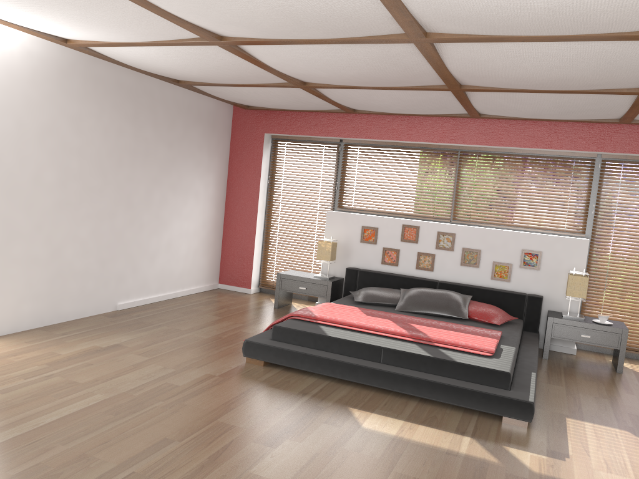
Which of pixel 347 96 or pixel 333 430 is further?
pixel 347 96

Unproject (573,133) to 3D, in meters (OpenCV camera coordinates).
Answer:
(2.64, -1.10, 5.75)

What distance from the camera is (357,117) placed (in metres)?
6.63

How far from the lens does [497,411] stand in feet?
12.1

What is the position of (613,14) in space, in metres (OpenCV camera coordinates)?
(1.33, -1.02, 2.50)

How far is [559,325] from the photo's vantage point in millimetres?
5382

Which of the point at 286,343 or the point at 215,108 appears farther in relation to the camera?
the point at 215,108

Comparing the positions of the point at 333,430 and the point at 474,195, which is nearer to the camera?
the point at 333,430

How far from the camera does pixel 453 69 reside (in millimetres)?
3903

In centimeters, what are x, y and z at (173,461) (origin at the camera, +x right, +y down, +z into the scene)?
(-73, 111, 278)

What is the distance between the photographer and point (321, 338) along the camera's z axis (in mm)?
4322

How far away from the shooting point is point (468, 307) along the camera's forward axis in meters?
5.50

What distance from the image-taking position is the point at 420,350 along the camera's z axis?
13.6 ft

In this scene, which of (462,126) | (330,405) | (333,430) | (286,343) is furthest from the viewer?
(462,126)

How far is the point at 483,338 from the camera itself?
451cm

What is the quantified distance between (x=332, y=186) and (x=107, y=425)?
14.6ft

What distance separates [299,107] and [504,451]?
424 cm

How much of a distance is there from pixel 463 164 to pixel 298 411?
3865mm

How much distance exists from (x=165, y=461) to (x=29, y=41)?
3516mm

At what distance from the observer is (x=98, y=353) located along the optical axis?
4311mm

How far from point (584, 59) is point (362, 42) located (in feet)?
4.33

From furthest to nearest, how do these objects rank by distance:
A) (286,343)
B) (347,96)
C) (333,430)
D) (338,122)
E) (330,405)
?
(338,122) → (347,96) → (286,343) → (330,405) → (333,430)

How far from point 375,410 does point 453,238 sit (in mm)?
2928
